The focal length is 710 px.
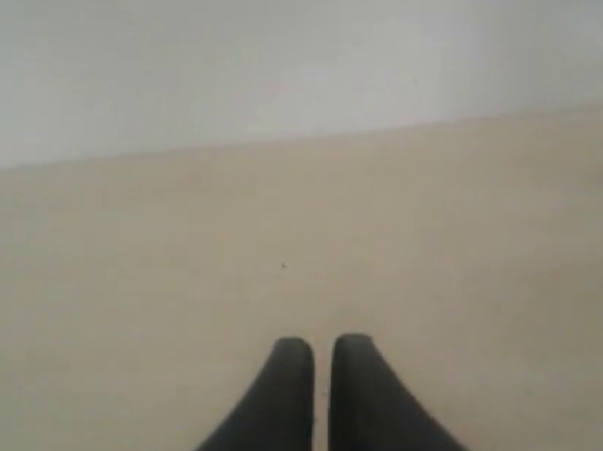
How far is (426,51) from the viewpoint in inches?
26.02

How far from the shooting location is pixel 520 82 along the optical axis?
68.6 centimetres

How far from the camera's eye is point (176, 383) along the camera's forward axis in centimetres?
40.5

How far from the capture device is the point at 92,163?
2.289ft

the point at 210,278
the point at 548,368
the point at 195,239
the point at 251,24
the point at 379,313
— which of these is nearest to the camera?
the point at 548,368

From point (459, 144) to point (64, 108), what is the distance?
363 mm

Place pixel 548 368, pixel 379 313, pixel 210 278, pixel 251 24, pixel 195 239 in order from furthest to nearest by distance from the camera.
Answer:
pixel 251 24 > pixel 195 239 > pixel 210 278 > pixel 379 313 > pixel 548 368

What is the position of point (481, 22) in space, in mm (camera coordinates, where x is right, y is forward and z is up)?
(164, 650, 185)

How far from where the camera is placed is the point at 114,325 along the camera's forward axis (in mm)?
462

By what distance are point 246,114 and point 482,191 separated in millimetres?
238

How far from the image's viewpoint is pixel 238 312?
460mm

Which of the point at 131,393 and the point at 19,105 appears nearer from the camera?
the point at 131,393

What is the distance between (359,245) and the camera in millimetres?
518

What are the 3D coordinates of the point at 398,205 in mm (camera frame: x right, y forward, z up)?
(77, 566, 16)

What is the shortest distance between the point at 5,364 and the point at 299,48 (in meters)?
0.367

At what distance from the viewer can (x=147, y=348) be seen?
43.7cm

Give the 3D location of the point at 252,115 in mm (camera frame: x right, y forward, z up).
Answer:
(-46, 682, 105)

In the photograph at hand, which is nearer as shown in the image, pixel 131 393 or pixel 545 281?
pixel 131 393

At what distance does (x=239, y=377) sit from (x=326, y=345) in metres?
0.055

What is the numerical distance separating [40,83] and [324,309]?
0.362 m

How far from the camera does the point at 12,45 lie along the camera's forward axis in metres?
0.628

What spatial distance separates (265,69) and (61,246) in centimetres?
24.1
